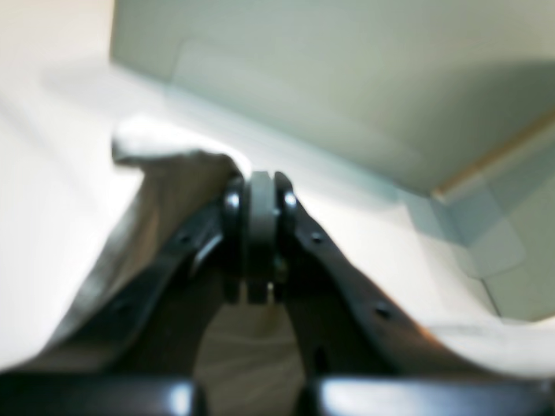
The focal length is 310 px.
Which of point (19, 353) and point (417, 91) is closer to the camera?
point (19, 353)

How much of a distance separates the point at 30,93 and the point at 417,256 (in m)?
0.709

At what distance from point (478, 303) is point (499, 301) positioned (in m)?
0.049

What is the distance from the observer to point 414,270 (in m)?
0.615

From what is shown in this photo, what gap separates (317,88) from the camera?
556mm

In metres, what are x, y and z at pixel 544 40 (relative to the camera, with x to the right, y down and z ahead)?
(0.399, -0.253, 0.501)

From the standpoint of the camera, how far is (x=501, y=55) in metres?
0.519

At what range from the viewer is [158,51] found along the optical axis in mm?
500

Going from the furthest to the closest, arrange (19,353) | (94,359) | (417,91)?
(417,91) > (19,353) > (94,359)

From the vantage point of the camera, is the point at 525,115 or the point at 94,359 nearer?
the point at 94,359

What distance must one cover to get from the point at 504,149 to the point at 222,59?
57.8 centimetres

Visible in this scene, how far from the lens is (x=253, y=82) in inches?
21.41

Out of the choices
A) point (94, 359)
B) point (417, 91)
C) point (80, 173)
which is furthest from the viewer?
point (417, 91)

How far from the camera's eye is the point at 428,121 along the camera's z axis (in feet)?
2.009

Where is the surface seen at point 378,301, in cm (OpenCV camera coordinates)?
(2.1, 1.9, 6.6)

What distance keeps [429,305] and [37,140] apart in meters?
0.664

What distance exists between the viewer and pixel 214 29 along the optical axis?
478mm

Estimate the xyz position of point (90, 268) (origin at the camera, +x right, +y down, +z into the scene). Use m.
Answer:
(-0.204, 0.066, 0.325)

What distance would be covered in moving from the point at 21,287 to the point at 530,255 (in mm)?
804

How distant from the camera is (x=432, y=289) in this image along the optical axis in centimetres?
60.8

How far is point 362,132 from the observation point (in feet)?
2.067

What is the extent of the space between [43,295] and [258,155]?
395 millimetres

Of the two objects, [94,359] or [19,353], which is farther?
[19,353]
